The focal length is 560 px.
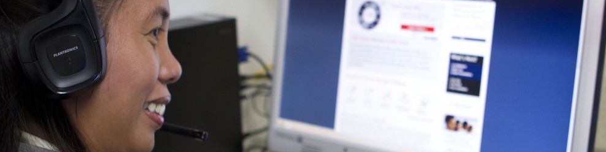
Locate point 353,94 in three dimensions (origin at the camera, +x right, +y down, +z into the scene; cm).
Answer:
(7, 2, 77)

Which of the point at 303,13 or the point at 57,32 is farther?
the point at 303,13

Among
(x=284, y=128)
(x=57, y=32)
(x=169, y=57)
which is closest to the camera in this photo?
(x=57, y=32)

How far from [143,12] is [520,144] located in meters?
0.45

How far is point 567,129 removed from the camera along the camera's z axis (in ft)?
2.08

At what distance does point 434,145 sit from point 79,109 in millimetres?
427

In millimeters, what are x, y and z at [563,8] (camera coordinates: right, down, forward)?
(292, -76, 626)

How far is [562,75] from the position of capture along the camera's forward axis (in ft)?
2.07

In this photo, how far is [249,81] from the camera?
1093 millimetres

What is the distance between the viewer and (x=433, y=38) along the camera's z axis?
0.71 m

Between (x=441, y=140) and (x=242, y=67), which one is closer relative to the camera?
(x=441, y=140)

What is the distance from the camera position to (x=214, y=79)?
891mm

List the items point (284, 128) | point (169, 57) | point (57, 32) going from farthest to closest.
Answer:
1. point (284, 128)
2. point (169, 57)
3. point (57, 32)

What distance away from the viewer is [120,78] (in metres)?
0.52

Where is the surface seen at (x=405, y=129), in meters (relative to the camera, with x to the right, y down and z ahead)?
(0.13, 0.07, 0.74)

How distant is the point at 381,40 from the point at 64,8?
0.42 m

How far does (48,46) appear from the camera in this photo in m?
0.46

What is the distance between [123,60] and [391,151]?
38 cm

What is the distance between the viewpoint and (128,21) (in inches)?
20.8

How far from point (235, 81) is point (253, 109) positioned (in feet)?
0.47

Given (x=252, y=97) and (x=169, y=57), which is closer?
(x=169, y=57)

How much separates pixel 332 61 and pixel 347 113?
0.24ft

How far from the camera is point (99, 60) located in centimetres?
48
